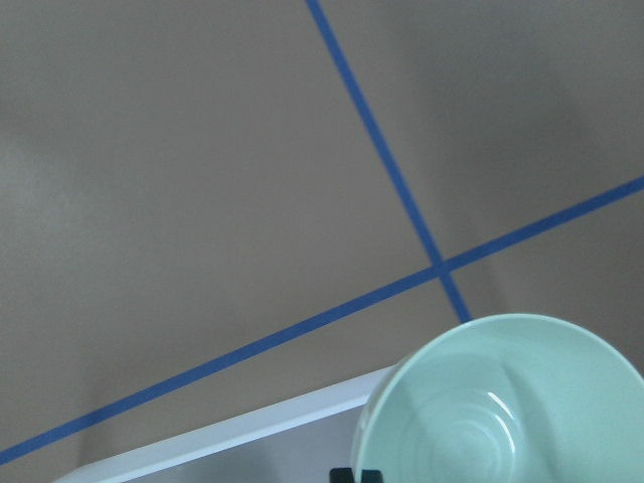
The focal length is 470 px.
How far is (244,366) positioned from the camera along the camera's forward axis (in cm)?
37.4

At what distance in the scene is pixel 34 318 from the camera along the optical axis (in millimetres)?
385

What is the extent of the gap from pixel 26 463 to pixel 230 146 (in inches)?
12.04

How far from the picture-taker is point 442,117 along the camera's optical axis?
385 mm

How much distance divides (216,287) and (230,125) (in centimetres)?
13.6

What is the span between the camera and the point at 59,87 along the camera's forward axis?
40.3cm

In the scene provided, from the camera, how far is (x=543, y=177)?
0.376 m

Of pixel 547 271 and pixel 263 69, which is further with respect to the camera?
pixel 263 69

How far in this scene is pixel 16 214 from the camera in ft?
1.293

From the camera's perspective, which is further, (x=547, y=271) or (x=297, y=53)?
(x=297, y=53)

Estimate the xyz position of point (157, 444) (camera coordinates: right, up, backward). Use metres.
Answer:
(-0.127, -0.154, -0.359)

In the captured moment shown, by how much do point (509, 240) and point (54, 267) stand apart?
1.222 feet

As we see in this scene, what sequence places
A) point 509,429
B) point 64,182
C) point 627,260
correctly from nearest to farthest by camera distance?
point 509,429 → point 627,260 → point 64,182

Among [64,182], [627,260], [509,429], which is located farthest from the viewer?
[64,182]

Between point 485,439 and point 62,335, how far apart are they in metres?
0.331

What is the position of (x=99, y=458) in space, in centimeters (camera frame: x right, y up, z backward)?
(-17.8, -17.1, -37.3)

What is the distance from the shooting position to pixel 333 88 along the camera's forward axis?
39.1 cm

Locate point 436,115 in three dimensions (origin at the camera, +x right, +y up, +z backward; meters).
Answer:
(0.094, 0.106, -0.385)

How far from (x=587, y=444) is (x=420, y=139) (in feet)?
0.824

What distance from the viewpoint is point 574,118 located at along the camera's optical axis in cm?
37.9

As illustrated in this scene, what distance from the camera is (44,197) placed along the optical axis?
39.4cm

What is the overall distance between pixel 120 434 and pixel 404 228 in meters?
0.280

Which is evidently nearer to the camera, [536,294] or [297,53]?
[536,294]
